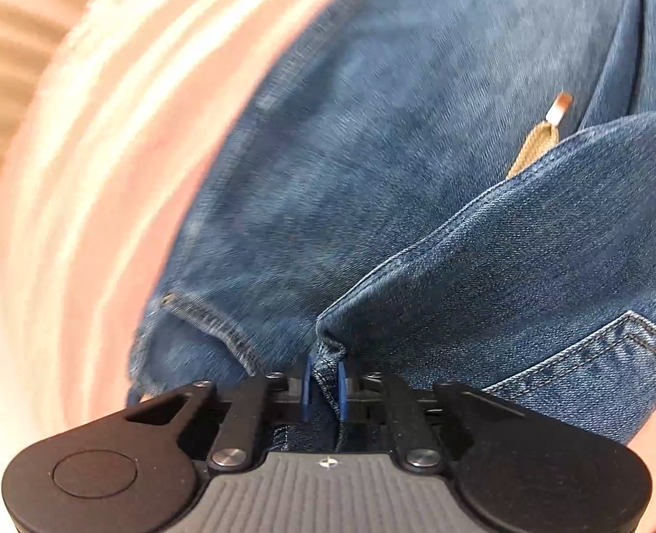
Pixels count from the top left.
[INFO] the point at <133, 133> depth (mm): 202
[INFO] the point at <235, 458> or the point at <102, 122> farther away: point at <102, 122>
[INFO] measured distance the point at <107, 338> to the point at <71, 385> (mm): 82
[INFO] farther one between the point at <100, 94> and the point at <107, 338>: point at <100, 94>
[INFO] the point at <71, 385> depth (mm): 215
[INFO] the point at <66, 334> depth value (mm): 218
